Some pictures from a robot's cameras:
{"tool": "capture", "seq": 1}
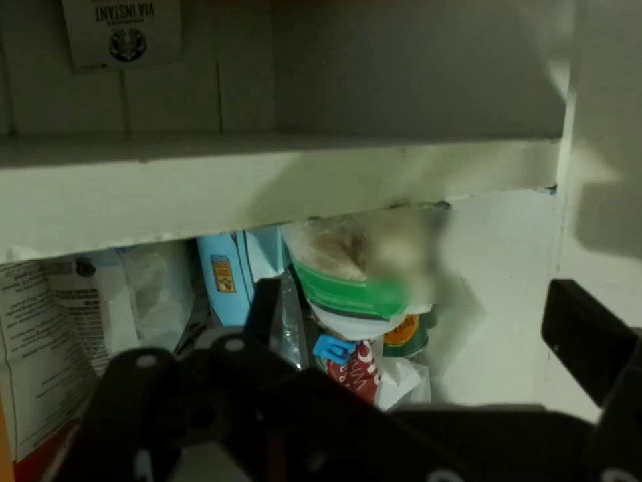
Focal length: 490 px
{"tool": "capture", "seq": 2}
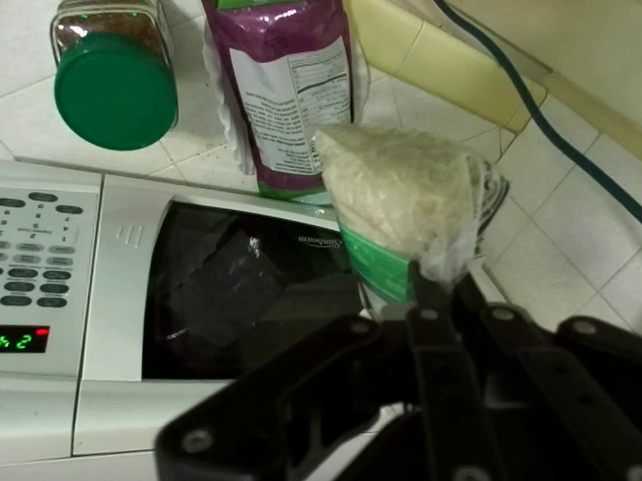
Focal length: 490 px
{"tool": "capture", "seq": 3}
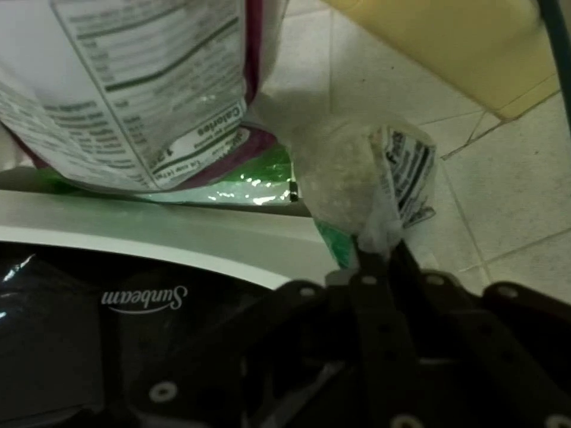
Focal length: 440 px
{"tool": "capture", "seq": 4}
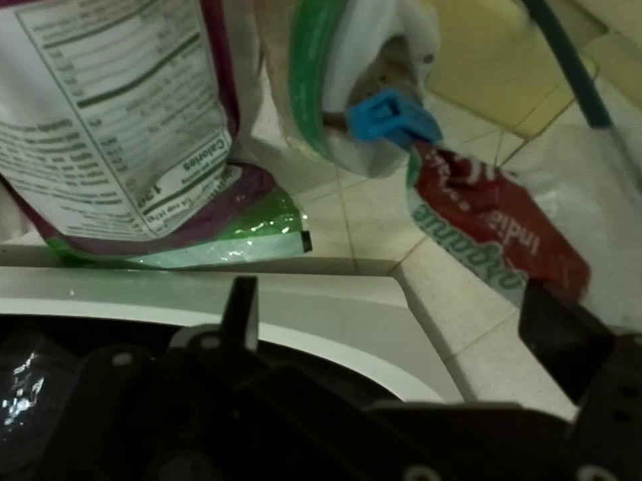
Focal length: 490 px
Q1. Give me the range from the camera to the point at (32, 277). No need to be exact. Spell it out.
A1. Two hundred twenty-four millimetres.

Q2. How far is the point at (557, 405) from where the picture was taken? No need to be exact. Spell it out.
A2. Two hundred eighty-nine millimetres.

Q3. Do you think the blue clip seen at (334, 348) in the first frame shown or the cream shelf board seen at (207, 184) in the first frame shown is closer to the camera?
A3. The cream shelf board.

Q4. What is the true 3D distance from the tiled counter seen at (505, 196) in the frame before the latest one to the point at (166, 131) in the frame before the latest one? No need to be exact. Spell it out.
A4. Two hundred thirty-eight millimetres.

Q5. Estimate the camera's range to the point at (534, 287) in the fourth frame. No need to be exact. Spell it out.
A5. One hundred fifty-four millimetres.

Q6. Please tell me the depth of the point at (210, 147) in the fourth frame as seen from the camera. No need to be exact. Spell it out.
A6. One hundred eighty-seven millimetres.

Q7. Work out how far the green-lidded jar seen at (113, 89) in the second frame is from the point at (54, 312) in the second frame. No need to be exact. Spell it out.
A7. One hundred thirty-eight millimetres.

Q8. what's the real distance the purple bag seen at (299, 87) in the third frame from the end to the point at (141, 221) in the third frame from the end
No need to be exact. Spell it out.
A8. One hundred fifty-nine millimetres.

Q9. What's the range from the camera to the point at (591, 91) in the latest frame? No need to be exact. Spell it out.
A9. Two hundred twenty-one millimetres.

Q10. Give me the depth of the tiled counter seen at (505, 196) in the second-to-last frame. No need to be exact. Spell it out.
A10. Two hundred ninety-four millimetres.

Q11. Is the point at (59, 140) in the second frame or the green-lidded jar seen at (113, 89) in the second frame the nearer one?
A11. The green-lidded jar seen at (113, 89) in the second frame.

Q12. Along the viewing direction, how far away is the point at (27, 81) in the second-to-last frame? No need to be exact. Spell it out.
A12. One hundred nineteen millimetres.

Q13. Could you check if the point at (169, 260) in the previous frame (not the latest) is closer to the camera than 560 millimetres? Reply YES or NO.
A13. YES.

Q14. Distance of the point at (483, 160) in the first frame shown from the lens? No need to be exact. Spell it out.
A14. Two hundred millimetres.

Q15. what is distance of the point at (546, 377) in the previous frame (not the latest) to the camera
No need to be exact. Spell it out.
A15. Seventy-nine millimetres.

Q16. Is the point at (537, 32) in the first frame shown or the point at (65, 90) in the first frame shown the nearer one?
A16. The point at (537, 32) in the first frame shown.

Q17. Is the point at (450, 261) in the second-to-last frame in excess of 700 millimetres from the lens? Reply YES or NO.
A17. NO.

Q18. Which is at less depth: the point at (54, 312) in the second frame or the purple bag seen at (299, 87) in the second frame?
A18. The point at (54, 312) in the second frame.

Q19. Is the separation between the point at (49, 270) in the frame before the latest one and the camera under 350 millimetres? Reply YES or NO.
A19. YES.

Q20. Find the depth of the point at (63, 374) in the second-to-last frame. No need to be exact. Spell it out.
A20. Two hundred twenty-six millimetres.

